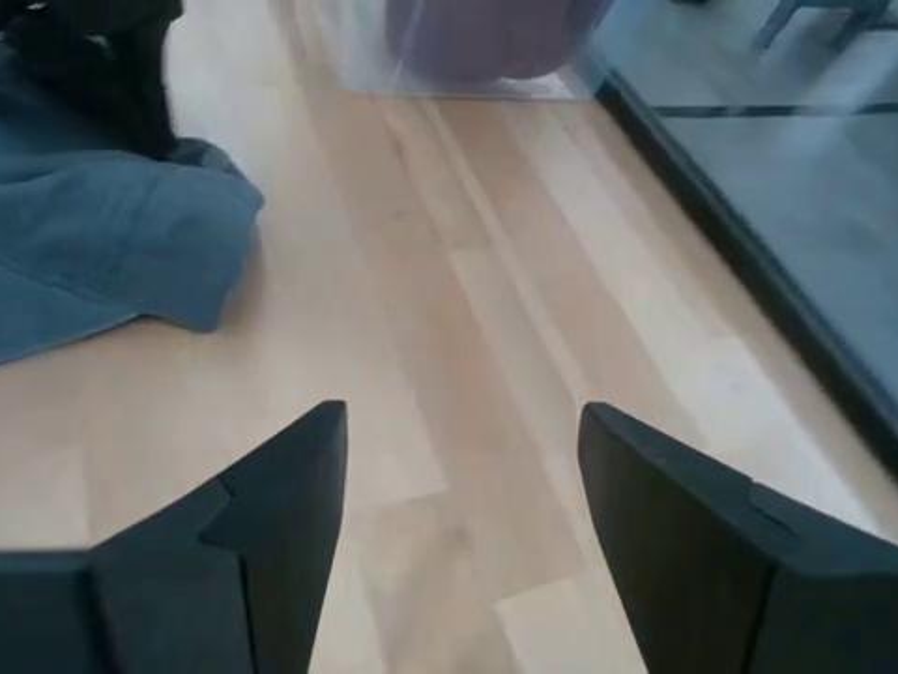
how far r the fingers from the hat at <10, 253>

22.8 cm

